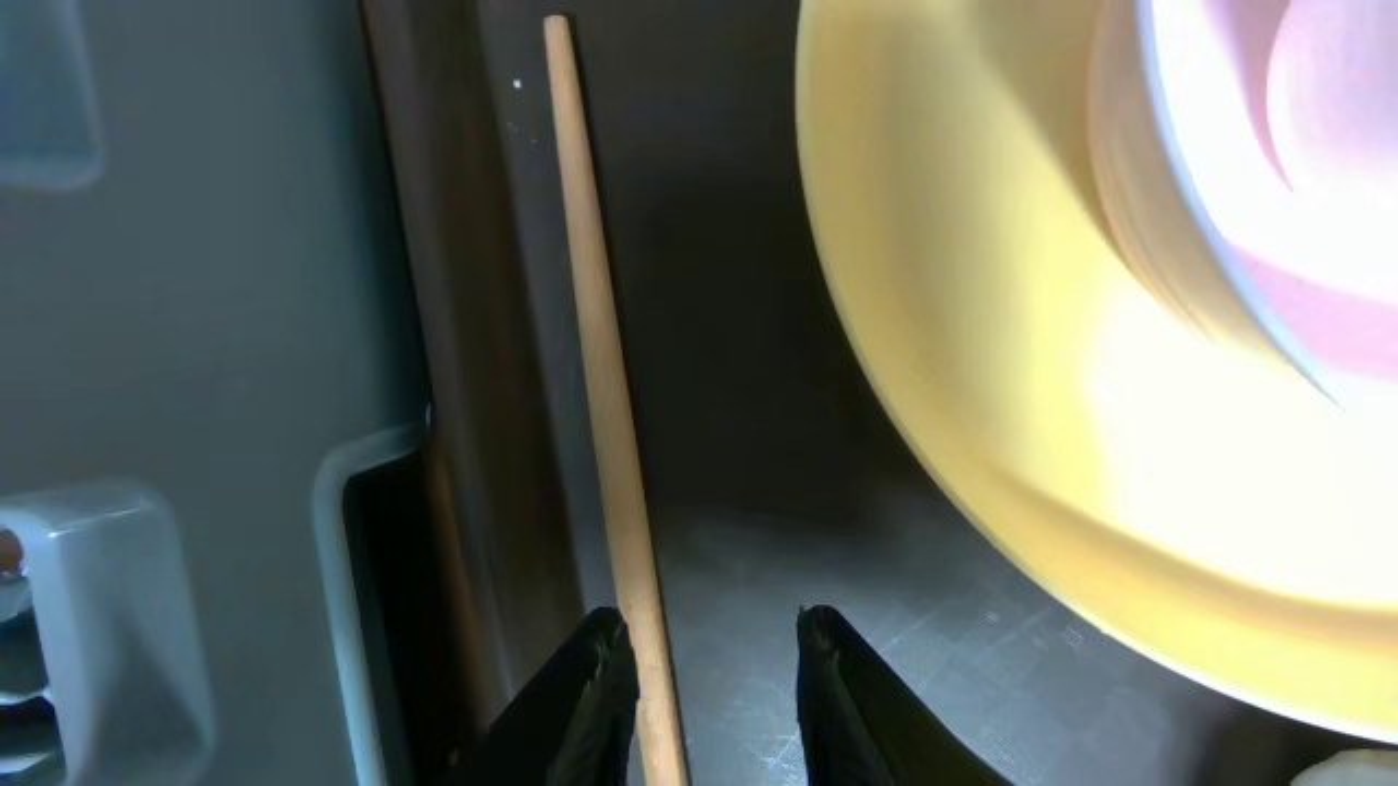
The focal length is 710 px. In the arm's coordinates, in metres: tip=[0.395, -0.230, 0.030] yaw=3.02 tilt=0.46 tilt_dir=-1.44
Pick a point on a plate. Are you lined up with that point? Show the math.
Plate: at (1158, 468)
Spot straight below the gripper: (720, 580)
Error right in the picture ≈ 0.071 m
Error up in the picture ≈ 0.022 m
Picture right, in the arm's axes = (cos(yaw), sin(yaw)) = (cos(3.02), sin(3.02)) = (-0.993, 0.121)
Picture up, in the arm's axes = (-sin(yaw), cos(yaw)) = (-0.121, -0.993)
Move = error right * picture right + error up * picture up = 0.071 * (-0.993, 0.121) + 0.022 * (-0.121, -0.993) = (-0.073, -0.013) m
New position = tip + move = (0.395, -0.230) + (-0.073, -0.013) = (0.322, -0.243) m
Length of the move = sqrt((-0.073)^2 + (-0.013)^2) = 0.074 m
Lined up (within 0.02 m)? 0.074 >= 0.02, so no
